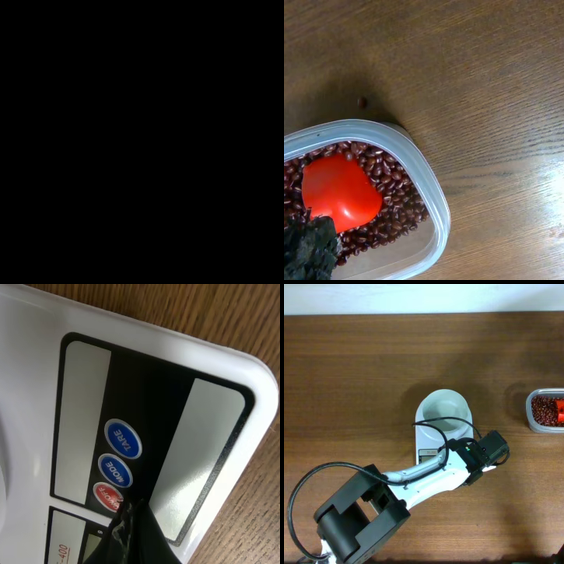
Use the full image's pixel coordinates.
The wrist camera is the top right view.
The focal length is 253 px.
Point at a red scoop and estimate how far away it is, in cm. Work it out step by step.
Location: (337, 193)
Opposite edges: (313, 162), (360, 226)
Span in pixels = sqrt((360 - 313)^2 + (226 - 162)^2) = 79 px
Real span: about 5.5 cm
Depth = focal length * real span / span in pixels = 253 * 5.5 / 79 = 17.6 cm
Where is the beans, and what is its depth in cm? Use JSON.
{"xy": [389, 197], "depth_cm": 19.0}
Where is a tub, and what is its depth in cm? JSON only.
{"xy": [434, 193], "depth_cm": 15.6}
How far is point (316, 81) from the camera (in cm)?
20.0
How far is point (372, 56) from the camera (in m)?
0.194
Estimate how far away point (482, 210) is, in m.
0.246
